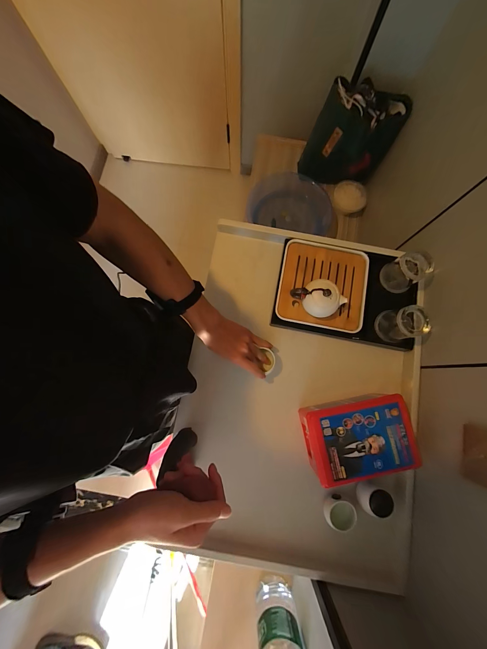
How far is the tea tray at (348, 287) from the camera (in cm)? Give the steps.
Opposite edges: (277, 279), (416, 303)
True span ≈ 33.5 cm
Span in the image = √((416 - 277)² + (303 - 279)²) = 141 px
Focal length ≈ 260 px
Depth = focal length × true span / span in the image = 260 × 33.5 / 141 = 61.8 cm
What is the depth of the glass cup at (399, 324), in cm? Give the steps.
Opposite edges: (375, 331), (428, 318)
True span ≈ 12.1 cm
Span in the image = √((428 - 375)² + (331 - 318)²) = 55 px
Depth = focal length × true span / span in the image = 260 × 12.1 / 55 = 57.2 cm
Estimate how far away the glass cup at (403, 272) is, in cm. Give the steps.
Opposite edges: (381, 285), (430, 257)
True span ≈ 13.0 cm
Span in the image = √((430 - 381)² + (285 - 257)²) = 56 px
Depth = focal length × true span / span in the image = 260 × 13.0 / 56 = 60.4 cm
